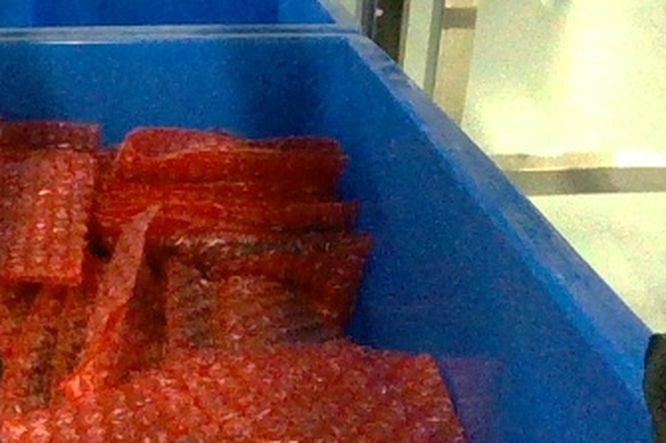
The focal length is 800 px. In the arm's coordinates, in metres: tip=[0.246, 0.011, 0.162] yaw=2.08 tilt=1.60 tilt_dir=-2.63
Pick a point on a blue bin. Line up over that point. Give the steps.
Blue bin: at (529, 296)
Spot straight below the gripper: below the image
Offset right in the image: about 0.074 m
Offset up in the image: about 0.117 m
Image right, in the arm's axes = (cos(yaw), sin(yaw)) = (cos(2.08), sin(2.08)) = (-0.487, 0.873)
Image up, in the arm's axes = (-sin(yaw), cos(yaw)) = (-0.873, -0.487)
Move = offset right * image right + offset up * image up = 0.074 * (-0.487, 0.873) + 0.117 * (-0.873, -0.487) = (-0.138, 0.008) m
Goal = tip + move = (0.246, 0.011) + (-0.138, 0.008) = (0.108, 0.019) m
Length of the move = sqrt((-0.138)^2 + 0.008^2) = 0.138 m
Already lined up (within 0.02 m)? 0.138 >= 0.02, so no
